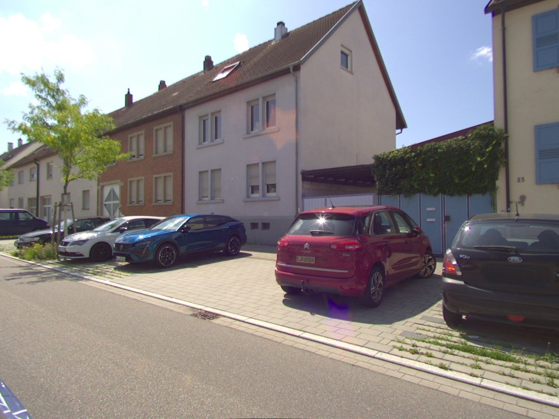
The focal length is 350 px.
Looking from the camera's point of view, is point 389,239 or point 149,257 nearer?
point 389,239

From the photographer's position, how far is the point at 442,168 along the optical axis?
36.1ft

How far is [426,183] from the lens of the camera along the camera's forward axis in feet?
36.7

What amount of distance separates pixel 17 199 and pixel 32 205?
4.27 metres

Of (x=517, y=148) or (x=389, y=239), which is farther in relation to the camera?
(x=517, y=148)

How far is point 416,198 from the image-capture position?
11.4 meters

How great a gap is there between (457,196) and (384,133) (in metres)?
10.0

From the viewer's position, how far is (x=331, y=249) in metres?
5.35

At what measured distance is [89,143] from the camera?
43.3ft

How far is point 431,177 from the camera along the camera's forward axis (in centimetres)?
1117

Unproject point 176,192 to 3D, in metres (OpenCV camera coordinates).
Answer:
(-5.85, -0.96, 19.57)

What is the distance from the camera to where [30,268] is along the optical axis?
1019 centimetres

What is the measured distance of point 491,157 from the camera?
10.0 metres

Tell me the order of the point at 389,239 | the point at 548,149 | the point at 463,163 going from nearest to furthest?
the point at 389,239, the point at 548,149, the point at 463,163

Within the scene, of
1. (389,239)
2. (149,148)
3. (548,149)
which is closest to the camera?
(389,239)

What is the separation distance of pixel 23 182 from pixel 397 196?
40.9 m

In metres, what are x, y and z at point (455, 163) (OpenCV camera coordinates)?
(5.25, -1.33, 10.62)

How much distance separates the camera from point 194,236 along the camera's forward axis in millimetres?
10577

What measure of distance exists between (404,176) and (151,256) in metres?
8.32

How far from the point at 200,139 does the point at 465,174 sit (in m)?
12.9

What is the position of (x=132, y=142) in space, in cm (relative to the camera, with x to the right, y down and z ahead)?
(-993, -440, 2318)

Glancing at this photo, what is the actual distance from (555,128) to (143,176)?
20.3 m

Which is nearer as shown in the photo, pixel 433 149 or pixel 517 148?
pixel 517 148
